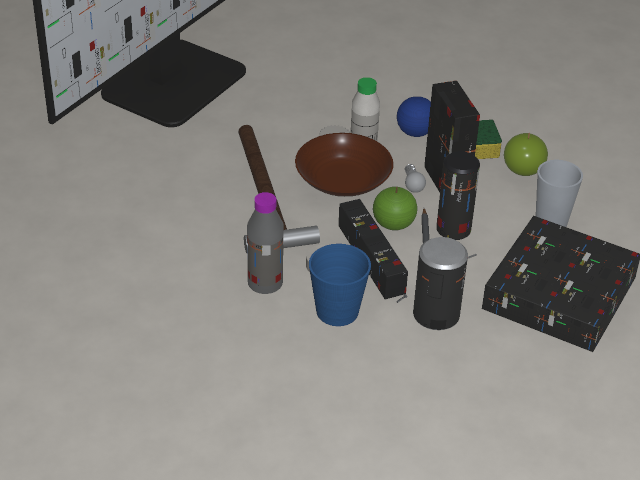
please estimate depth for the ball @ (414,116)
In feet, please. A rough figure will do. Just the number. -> 7
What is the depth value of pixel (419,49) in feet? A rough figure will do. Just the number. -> 8
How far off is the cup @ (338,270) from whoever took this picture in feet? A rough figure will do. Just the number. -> 6
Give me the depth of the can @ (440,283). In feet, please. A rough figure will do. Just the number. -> 6
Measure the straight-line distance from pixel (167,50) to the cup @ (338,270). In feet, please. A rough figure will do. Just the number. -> 2
